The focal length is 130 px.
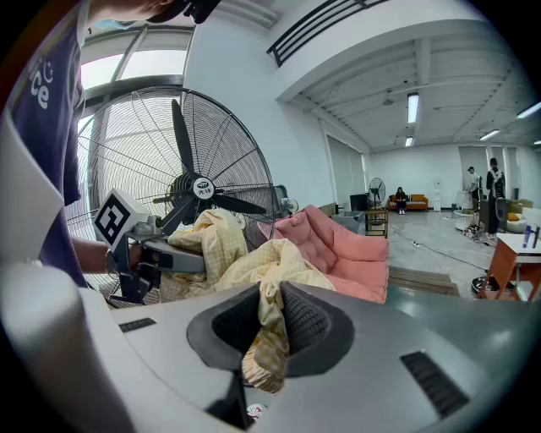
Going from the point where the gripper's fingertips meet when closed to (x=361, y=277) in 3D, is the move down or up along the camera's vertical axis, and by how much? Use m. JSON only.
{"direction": "down", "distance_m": 0.367}

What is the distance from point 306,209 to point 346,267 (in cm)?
60.0

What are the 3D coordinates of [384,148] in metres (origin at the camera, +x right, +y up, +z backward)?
(4.856, 2.934, -4.093)

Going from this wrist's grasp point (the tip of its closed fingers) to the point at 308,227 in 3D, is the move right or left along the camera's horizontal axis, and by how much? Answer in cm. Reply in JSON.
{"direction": "right", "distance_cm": 31.3}

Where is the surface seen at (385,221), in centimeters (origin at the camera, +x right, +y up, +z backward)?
(250.8, -11.5, -227.4)

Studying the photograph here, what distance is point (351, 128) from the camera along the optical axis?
2.953 m

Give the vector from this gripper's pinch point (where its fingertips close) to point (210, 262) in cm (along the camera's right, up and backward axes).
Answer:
(-7.6, -1.0, -5.2)

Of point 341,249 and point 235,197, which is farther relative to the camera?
point 341,249

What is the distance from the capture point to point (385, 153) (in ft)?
13.617

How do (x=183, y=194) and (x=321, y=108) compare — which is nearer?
(x=183, y=194)

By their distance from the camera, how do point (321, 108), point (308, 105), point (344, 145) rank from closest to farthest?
point (308, 105), point (321, 108), point (344, 145)

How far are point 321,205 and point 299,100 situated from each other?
1835 millimetres

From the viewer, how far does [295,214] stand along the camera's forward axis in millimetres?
1060

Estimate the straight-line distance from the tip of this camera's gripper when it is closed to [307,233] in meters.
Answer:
0.953

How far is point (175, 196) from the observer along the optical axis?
30.1 cm

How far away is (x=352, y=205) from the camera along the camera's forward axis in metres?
2.888

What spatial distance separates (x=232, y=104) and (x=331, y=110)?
2.254 metres

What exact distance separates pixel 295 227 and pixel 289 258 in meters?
0.821

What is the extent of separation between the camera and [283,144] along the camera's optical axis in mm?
1581

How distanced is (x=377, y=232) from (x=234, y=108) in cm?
372.7

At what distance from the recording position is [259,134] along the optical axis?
135.1 centimetres

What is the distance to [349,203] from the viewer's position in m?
3.417

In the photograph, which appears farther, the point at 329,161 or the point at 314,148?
the point at 329,161

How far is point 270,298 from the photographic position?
0.319 ft

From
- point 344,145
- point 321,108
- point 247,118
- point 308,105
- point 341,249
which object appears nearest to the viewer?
point 341,249

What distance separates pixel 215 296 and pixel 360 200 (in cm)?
345.8

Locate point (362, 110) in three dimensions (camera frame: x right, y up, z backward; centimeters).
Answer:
(201.1, 236.5, -200.6)
